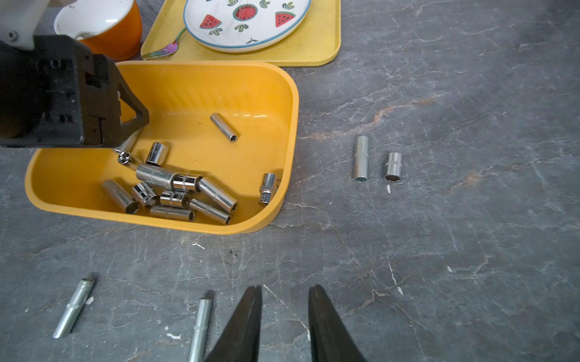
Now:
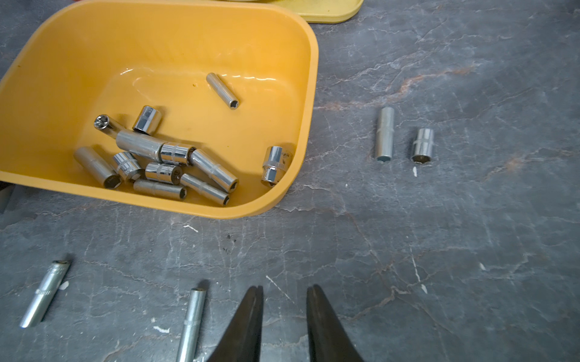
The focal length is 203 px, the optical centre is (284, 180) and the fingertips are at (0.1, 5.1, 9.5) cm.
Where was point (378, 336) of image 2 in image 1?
[361, 334]
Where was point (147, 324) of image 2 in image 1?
[161, 331]
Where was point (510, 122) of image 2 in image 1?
[468, 143]
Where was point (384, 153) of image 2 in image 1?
[360, 174]
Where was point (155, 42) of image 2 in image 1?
[169, 92]
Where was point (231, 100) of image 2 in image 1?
[231, 135]
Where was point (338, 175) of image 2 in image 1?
[323, 194]
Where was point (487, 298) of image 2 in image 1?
[455, 297]
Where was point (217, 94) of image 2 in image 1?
[219, 130]
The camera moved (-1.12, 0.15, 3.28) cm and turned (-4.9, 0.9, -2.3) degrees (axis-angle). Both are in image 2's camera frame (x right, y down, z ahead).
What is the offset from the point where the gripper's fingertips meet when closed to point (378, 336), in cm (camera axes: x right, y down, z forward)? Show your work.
Match in image 1: (361, 334)
Lens distortion: small
Without the rotation = (361, 334) rotated by (4.9, -0.9, 2.3) degrees = (348, 310)
Shift in x = 348 - 378 = -30 px
Pixels from centre = 348 - 284 = 64 px
Depth = (focal length × move right - pixels from centre × move ahead) / shift = (203 × (-1.12) - 64 × 3.28) / (-30) = (-227.36 - 209.92) / (-30) = -437.28 / (-30) = 14.6 cm
Right of the camera ≈ 6.8 cm
Down from the camera ≈ 10.5 cm
From the fingertips = (right, down, depth) - fingertips = (6.8, 10.5, 14.6) - (0.1, 5.1, 9.5) = (6.7, 5.4, 5.1) cm
Is that point where the fingertips would close? no
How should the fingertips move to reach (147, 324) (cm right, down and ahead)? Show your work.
Match in image 1: (161, 331)
Lens distortion: small
Without the rotation = (161, 331) rotated by (4.9, -0.9, 2.3) degrees = (158, 302)
Shift in y = 302 - 324 = -22 px
Pixels from centre = 302 - 180 = 122 px
Depth = (focal length × move down - pixels from centre × move ahead) / shift = (203 × 0.15 - 122 × 3.28) / (-22) = (30.45 - 400.16) / (-22) = -369.71 / (-22) = 16.8 cm
Right of the camera ≈ -11.3 cm
Down from the camera ≈ 11.1 cm
From the fingertips = (right, down, depth) - fingertips = (-11.3, 11.1, 16.8) - (0.1, 5.1, 9.5) = (-11.4, 6.0, 7.3) cm
Is that point where the fingertips would close? no
